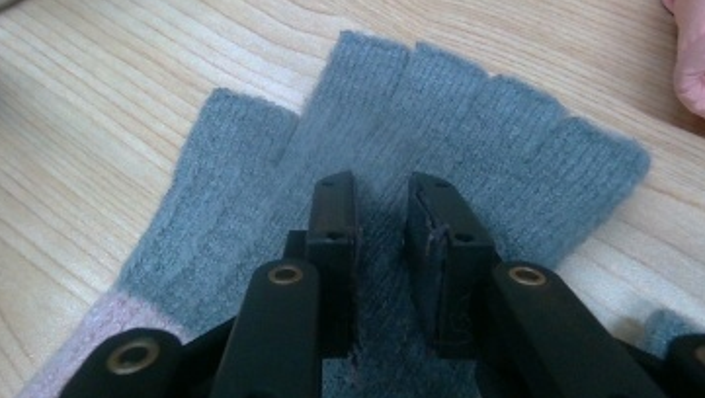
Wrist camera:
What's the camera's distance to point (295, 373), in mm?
~50 mm.
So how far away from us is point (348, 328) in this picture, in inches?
~2.9 in.
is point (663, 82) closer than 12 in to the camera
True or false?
True.
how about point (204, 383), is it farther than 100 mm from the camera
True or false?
False.
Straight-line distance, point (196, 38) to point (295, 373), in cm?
~13.7 cm.
